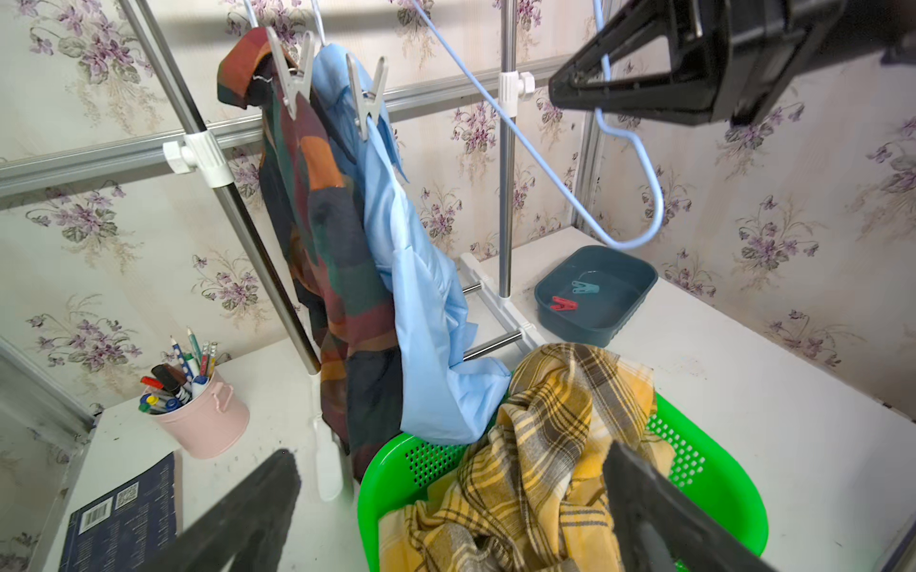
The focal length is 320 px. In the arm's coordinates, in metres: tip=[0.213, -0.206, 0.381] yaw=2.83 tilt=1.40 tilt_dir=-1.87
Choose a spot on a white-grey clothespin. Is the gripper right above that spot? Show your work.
White-grey clothespin: pixel (295, 79)
Where the gripper would land: below the image
Gap right in the image: about -0.108 m
Gap up in the image: about 0.221 m
Image right, in the arm's axes = (cos(yaw), sin(yaw)) = (cos(2.83), sin(2.83)) = (-0.952, 0.307)
Image up, in the arm's axes = (-sin(yaw), cos(yaw)) = (-0.307, -0.952)
Move = gap right * image right + gap up * image up = -0.108 * (-0.952, 0.307) + 0.221 * (-0.307, -0.952) = (0.035, -0.244) m
Target = tip + move = (0.213, -0.206) + (0.035, -0.244) = (0.248, -0.450) m
Distance to move = sqrt(0.035^2 + (-0.244)^2) = 0.246 m
Lined up (within 0.02 m)? 0.246 >= 0.02, so no
